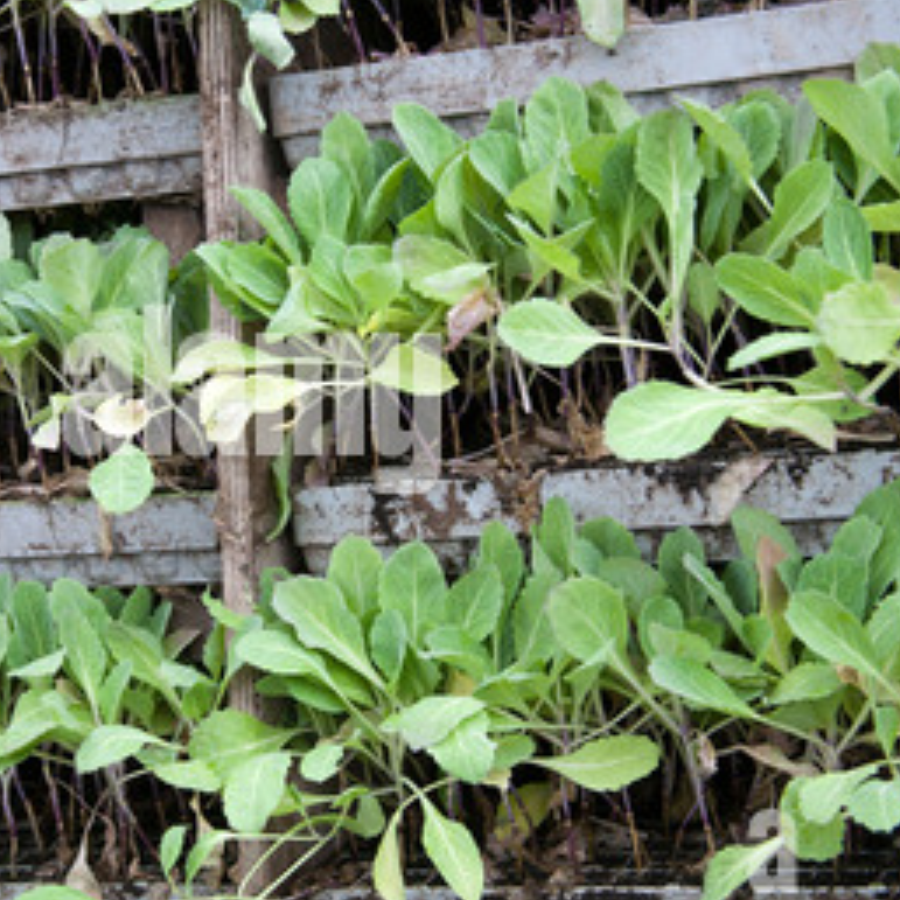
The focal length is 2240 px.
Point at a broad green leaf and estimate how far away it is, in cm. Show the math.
Position in the image: (670, 176)
Edges: (663, 113), (681, 281)
Span in the image = √((681 − 663)² + (281 − 113)²) = 169 px
True span ≈ 8.3 cm
Distance = focal length × true span / span in the image = 2240 × 8.3 / 169 = 110.0 cm
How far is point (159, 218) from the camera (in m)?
1.297
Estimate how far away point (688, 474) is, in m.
1.155
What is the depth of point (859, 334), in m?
1.034
